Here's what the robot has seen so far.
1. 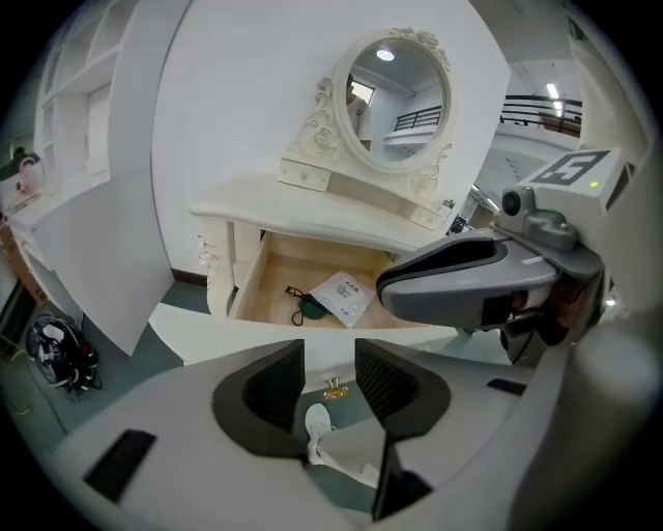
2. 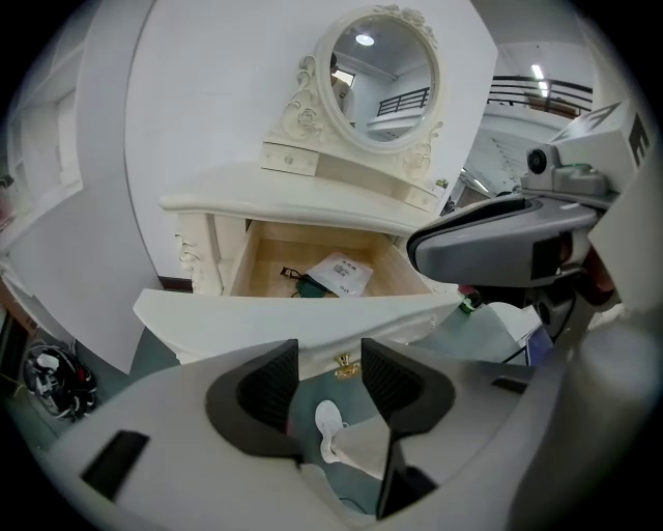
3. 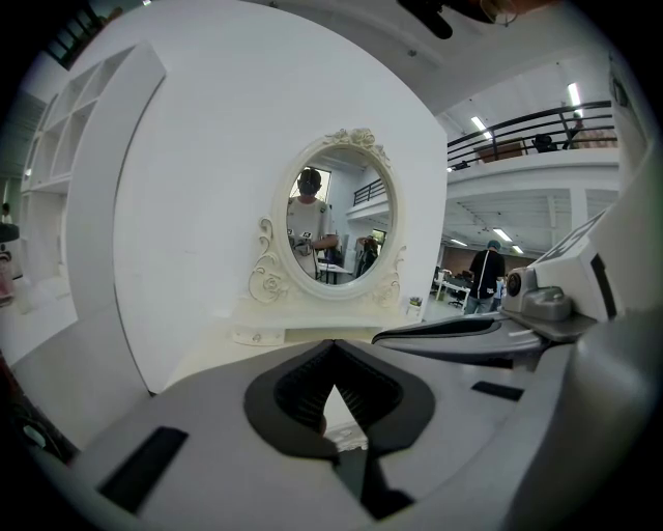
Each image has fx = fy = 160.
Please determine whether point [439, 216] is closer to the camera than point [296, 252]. no
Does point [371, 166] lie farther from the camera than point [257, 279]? yes
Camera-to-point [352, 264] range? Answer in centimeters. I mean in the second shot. 36
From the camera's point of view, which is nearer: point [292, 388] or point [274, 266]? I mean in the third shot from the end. point [292, 388]
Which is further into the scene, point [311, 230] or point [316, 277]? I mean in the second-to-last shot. point [311, 230]
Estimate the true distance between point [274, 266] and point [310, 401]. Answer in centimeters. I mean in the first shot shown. 66
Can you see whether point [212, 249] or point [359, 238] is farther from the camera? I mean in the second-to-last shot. point [359, 238]
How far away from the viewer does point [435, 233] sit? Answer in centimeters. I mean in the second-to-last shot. 7
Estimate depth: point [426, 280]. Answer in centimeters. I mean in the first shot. 8
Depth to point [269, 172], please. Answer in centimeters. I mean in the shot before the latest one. 38
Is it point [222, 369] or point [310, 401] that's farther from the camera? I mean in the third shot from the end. point [310, 401]
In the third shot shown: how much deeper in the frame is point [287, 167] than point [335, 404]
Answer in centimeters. 19
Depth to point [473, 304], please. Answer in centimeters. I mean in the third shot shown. 180
